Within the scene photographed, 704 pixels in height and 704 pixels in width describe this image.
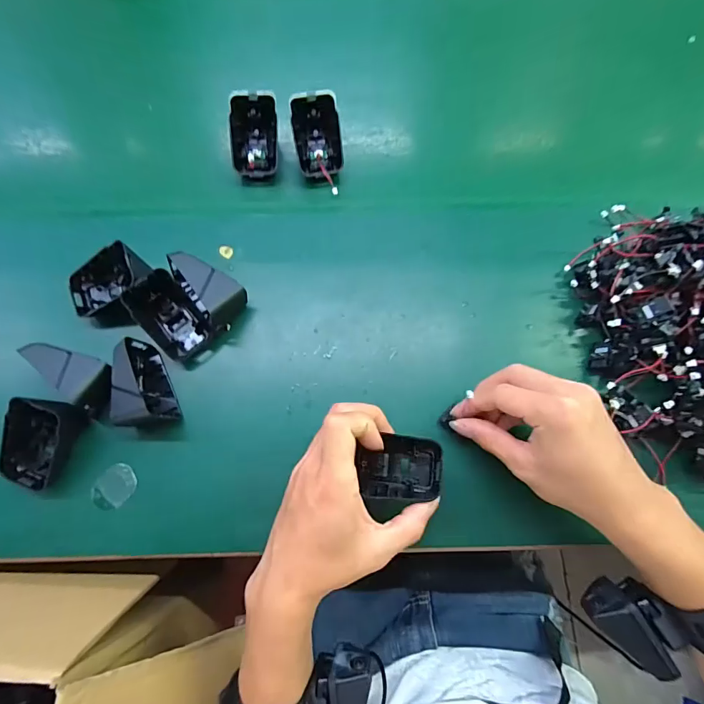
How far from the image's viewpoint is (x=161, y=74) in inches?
29.62

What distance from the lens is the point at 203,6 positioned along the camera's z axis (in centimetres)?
74.1

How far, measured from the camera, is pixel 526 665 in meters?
0.369

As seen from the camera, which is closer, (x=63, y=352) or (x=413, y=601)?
(x=63, y=352)

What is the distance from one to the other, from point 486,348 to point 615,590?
198mm

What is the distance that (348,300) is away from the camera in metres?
0.368

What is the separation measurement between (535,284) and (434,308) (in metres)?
0.097

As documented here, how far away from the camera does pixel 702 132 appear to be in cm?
97.0

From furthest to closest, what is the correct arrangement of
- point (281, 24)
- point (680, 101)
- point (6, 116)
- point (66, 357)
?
1. point (680, 101)
2. point (281, 24)
3. point (6, 116)
4. point (66, 357)

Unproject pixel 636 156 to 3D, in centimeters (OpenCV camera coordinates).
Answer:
(69.5, -47.4, 107.2)

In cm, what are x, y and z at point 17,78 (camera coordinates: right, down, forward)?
(-45.9, -37.2, 57.5)

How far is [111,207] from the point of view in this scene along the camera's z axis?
695 millimetres

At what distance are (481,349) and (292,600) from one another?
24.7cm

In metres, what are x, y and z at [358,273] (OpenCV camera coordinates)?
(0.005, -0.069, 0.375)

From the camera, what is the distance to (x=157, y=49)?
72.5 centimetres

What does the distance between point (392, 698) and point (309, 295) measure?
36.4cm

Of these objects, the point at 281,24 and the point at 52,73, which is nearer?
the point at 52,73

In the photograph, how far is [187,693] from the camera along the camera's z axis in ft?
0.914

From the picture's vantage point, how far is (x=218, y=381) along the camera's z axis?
34.7 cm

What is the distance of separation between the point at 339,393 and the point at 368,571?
0.467ft

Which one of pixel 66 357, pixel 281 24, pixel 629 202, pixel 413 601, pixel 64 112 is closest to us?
pixel 66 357

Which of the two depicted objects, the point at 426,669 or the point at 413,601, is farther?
the point at 413,601

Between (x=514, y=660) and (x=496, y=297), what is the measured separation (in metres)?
0.340
